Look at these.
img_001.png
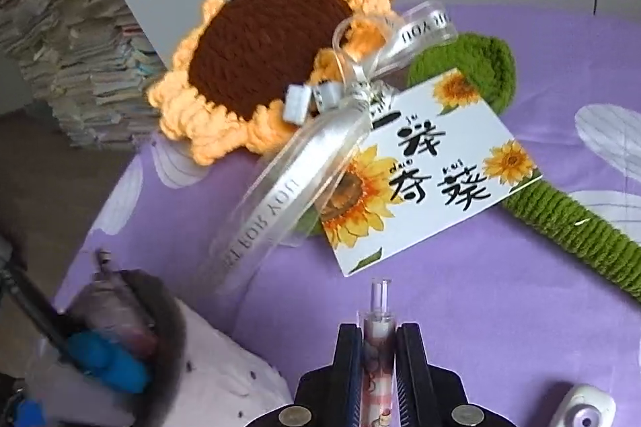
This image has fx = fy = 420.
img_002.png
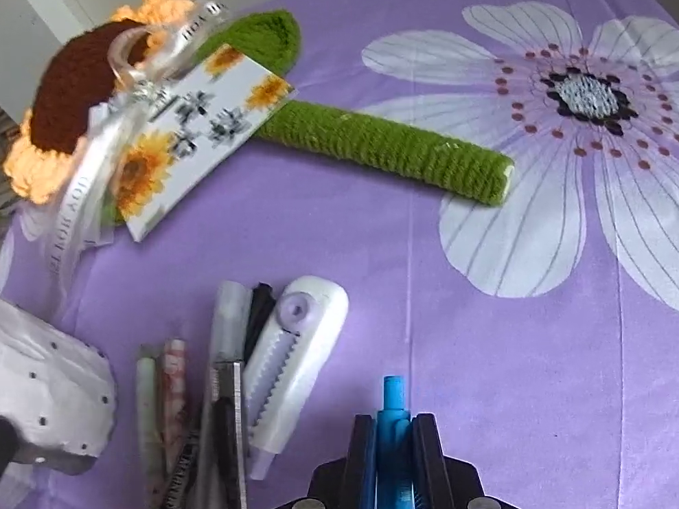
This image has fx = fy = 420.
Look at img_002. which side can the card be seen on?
Left
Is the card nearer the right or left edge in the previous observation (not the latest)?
Right
